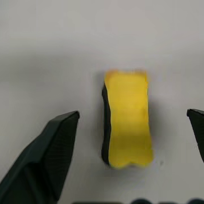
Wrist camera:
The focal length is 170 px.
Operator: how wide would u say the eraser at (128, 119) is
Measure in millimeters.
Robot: Approximately 37 mm
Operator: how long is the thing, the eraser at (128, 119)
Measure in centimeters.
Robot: Approximately 7.4 cm
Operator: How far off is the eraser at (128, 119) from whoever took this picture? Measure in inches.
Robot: Approximately 5.1 in
